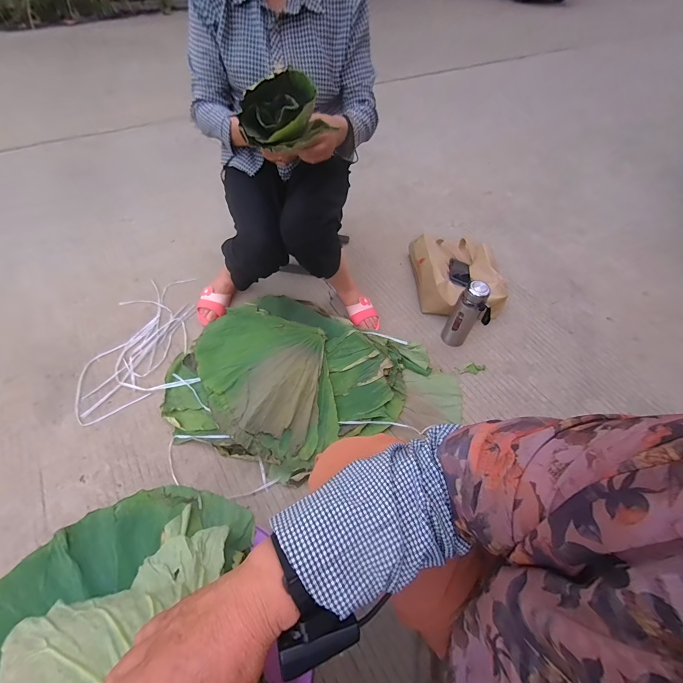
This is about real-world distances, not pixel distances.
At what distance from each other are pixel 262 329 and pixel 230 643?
32.76 inches

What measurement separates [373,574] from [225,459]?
0.68 meters

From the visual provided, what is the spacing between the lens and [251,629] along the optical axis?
0.26 m

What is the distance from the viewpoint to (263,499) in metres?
0.82

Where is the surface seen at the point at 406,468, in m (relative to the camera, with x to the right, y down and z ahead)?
(0.064, 0.126, 0.321)

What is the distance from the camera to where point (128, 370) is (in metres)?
1.02

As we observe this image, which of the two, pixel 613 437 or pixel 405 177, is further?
pixel 405 177

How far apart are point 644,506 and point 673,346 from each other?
1.45m

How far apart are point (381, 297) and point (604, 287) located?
0.95 meters

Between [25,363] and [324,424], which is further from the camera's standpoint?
[25,363]

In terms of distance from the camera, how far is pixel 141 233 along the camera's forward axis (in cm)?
145.4

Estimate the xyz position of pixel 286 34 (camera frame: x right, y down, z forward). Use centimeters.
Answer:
(-13.5, -75.4, 79.6)

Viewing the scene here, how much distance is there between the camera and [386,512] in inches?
12.15

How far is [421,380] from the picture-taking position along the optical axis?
102.0 cm

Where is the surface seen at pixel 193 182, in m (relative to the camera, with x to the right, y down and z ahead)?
(-0.799, -0.859, 1.750)

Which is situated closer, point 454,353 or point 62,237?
point 454,353

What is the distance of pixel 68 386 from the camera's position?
3.247 ft

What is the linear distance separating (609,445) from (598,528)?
52 mm

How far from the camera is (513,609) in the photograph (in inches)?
9.71

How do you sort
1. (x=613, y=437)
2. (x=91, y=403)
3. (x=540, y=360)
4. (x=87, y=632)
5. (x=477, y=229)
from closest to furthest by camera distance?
(x=613, y=437) → (x=87, y=632) → (x=91, y=403) → (x=540, y=360) → (x=477, y=229)

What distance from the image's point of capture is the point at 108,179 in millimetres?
1804

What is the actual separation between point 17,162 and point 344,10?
219.1 centimetres

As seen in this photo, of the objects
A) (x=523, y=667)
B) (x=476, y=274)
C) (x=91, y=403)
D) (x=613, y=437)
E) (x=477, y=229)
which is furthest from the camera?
(x=477, y=229)
